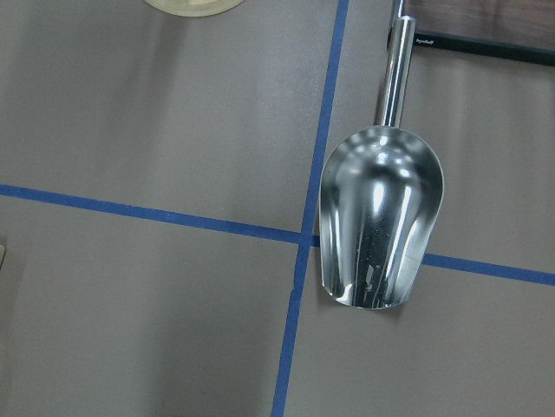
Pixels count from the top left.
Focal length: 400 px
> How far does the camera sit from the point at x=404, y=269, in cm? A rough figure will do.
32 centimetres
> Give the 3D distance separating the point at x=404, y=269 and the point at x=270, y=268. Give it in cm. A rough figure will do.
11 centimetres
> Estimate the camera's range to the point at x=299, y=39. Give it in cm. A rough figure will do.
38 centimetres
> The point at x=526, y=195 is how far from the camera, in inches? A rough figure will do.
14 inches
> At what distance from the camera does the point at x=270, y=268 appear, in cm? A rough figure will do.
34 centimetres
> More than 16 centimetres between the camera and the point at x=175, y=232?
yes
